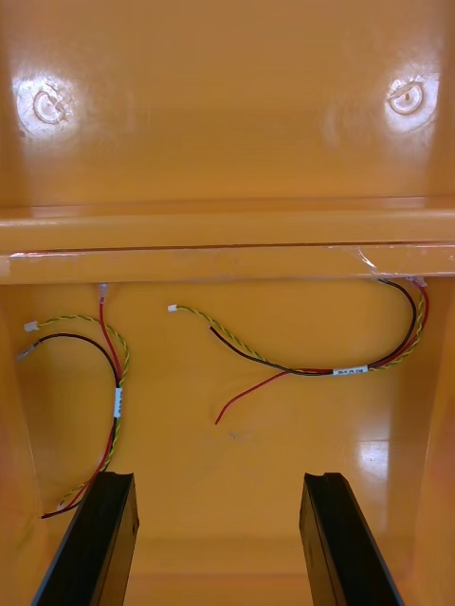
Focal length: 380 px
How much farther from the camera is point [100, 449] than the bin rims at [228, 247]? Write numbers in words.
Eleven centimetres.
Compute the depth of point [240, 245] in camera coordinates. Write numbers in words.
Eighteen centimetres.
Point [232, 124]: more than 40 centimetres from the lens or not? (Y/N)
N.
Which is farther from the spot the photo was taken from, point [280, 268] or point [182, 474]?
Point [182, 474].
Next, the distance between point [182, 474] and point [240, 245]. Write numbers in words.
Twenty centimetres.
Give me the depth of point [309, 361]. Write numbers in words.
Twenty-six centimetres.
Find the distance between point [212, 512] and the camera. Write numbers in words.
Thirty centimetres.
